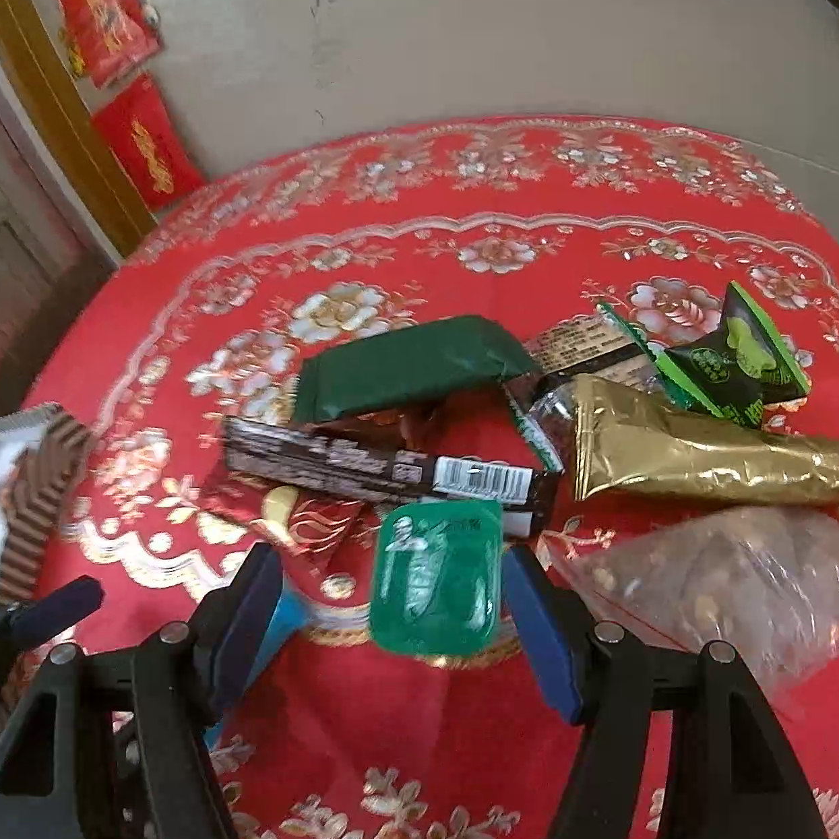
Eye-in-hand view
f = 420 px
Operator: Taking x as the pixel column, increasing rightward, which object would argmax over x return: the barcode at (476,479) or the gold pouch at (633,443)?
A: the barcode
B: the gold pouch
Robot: B: the gold pouch
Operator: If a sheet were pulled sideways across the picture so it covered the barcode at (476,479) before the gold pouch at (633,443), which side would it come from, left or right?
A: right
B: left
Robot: B: left
